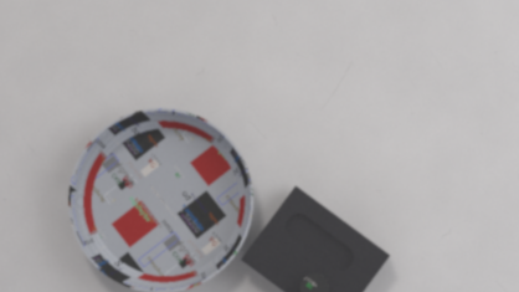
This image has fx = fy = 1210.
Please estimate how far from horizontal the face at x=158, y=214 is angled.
0 degrees
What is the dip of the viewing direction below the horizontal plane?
83 degrees
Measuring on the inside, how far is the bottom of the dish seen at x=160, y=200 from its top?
2.4 centimeters
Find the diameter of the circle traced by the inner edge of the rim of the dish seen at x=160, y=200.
13.4 centimeters
